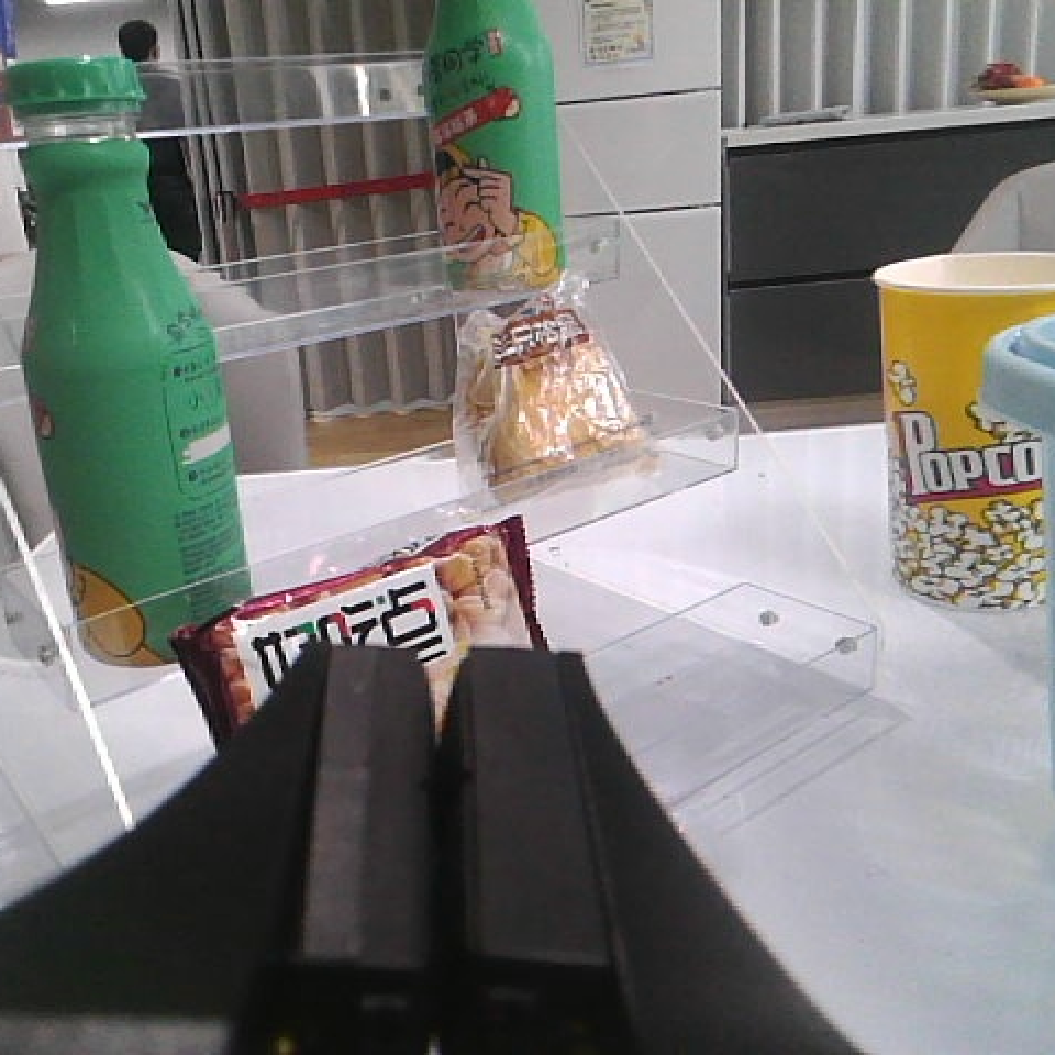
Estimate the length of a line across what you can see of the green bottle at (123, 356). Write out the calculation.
True span ≈ 6.5 cm
Edge pixels: (22, 375), (216, 340)
Span in pixels = √((216 − 22)² + (375 − 340)²) = 197 px
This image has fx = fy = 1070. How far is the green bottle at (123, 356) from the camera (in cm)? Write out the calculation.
Distance = focal length × true span / span in pixels = 1070 × 6.5 / 197 = 35.3 cm
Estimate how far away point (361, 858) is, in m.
0.081
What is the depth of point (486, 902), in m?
0.075
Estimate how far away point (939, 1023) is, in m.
0.332
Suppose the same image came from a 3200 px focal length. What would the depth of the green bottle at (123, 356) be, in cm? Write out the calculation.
Distance = focal length × true span / span in pixels = 3200 × 6.5 / 197 = 105.6 cm
